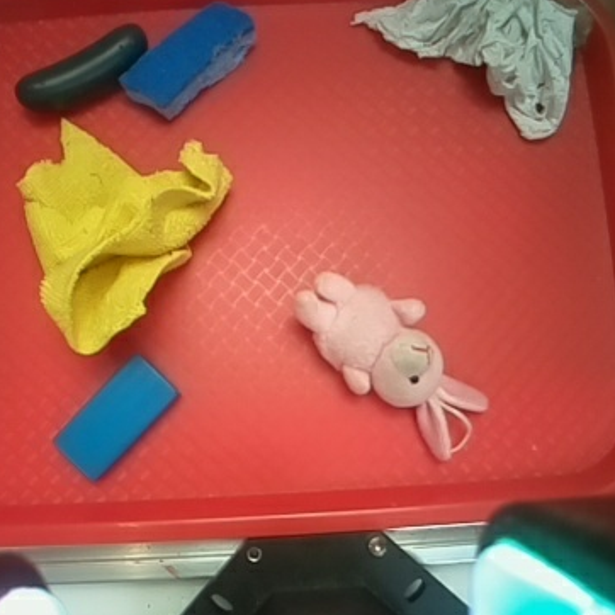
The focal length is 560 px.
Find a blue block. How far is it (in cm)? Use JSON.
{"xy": [114, 417], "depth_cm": 28.5}
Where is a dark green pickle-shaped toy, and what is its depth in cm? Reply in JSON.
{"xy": [80, 67], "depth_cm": 28.3}
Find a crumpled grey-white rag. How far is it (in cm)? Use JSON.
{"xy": [481, 24], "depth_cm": 28.3}
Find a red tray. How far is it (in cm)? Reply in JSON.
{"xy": [440, 483], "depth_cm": 29.1}
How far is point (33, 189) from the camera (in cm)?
27.1
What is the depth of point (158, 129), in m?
0.298
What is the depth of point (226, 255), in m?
0.295
